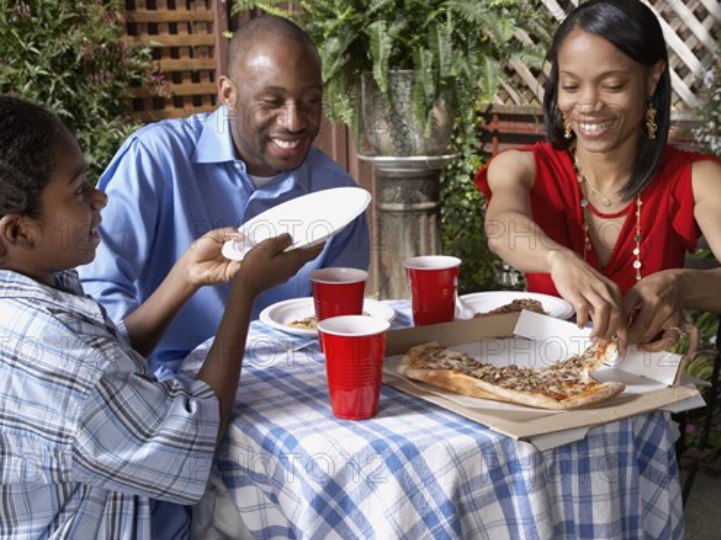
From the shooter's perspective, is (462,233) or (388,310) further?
(462,233)

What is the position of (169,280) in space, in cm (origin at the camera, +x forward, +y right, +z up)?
(184, -39, -2)

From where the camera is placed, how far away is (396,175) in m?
4.36

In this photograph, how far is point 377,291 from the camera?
478 centimetres

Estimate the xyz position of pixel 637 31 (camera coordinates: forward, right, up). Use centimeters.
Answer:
(209, 63, 55)

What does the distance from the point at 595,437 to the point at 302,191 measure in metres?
1.33

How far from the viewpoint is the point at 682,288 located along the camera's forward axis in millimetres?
1825

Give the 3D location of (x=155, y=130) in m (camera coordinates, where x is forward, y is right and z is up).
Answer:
(2.32, -0.53, 0.36)

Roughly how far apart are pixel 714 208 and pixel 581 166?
13.5 inches

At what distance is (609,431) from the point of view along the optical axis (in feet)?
4.47

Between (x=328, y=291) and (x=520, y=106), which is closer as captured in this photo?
(x=328, y=291)

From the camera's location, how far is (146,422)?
53.0 inches

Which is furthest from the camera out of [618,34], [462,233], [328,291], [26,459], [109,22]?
[462,233]

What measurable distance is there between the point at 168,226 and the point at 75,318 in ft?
2.97

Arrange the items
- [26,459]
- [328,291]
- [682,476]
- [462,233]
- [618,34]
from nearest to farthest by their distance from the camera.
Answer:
[26,459] → [328,291] → [618,34] → [682,476] → [462,233]

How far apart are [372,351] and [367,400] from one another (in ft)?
0.26

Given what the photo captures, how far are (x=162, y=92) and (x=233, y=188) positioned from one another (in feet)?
7.71

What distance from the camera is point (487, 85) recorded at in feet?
13.1

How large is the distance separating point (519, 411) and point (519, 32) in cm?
427

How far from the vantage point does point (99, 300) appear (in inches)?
80.5

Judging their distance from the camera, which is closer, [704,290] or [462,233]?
[704,290]

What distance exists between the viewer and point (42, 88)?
3879mm

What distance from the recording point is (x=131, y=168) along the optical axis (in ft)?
7.28
